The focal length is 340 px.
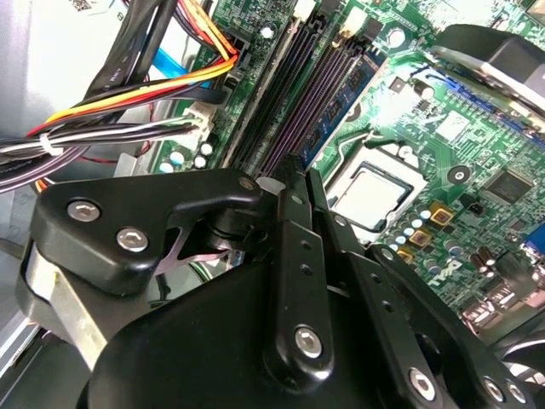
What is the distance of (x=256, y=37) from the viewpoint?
157 millimetres

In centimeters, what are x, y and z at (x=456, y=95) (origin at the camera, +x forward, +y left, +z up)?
(16.7, -9.3, 5.3)

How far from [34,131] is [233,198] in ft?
0.29

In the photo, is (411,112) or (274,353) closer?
(274,353)

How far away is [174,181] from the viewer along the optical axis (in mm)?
101

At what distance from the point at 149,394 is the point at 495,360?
0.285ft

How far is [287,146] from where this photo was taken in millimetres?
181

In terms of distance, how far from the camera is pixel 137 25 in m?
0.11

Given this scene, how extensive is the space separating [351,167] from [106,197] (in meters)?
0.14

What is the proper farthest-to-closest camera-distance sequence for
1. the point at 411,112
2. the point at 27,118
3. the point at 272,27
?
the point at 27,118 → the point at 411,112 → the point at 272,27

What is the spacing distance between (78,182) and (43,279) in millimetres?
24

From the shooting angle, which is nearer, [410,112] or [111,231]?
[111,231]

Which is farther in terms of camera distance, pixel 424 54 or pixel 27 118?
pixel 27 118

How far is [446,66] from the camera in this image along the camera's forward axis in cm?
14.2

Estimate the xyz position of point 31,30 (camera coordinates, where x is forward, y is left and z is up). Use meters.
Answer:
(0.180, 0.129, 0.092)

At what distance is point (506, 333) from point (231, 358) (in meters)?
0.19

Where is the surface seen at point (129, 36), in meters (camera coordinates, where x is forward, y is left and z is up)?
(0.112, 0.048, 0.056)

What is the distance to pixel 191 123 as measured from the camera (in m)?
0.16

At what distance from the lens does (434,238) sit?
215 mm

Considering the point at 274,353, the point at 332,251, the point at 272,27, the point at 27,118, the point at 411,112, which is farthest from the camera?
the point at 27,118

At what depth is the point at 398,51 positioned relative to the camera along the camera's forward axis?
0.519ft

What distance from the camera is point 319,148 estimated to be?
172 millimetres

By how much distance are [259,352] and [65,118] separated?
0.385 feet
